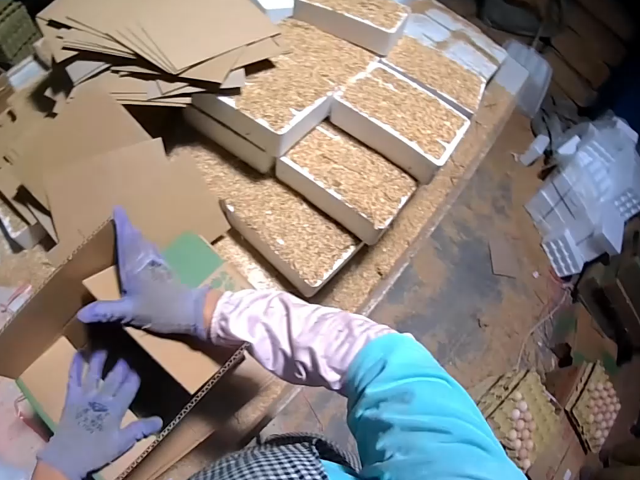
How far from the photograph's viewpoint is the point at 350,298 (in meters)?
0.941

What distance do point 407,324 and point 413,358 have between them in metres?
1.282

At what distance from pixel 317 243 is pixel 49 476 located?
567 millimetres

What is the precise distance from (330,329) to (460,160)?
3.433 feet

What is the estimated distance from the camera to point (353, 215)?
72.3 centimetres

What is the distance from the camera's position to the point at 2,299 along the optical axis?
580 mm

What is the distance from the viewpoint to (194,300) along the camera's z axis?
364 millimetres

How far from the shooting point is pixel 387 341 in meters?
0.337

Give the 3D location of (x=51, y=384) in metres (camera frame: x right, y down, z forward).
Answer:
(-0.337, 0.181, 0.365)

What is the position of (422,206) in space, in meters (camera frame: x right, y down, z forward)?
(0.311, -0.104, 1.112)

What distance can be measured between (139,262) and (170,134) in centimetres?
45.6

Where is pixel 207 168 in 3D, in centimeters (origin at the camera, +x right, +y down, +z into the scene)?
(-22.1, -14.8, 72.9)

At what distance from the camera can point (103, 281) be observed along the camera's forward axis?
37.3cm

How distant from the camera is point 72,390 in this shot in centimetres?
34.8

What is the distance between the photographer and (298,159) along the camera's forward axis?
27.25 inches

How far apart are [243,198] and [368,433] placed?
0.524 metres

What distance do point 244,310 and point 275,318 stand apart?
3.1cm

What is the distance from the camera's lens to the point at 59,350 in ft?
1.245
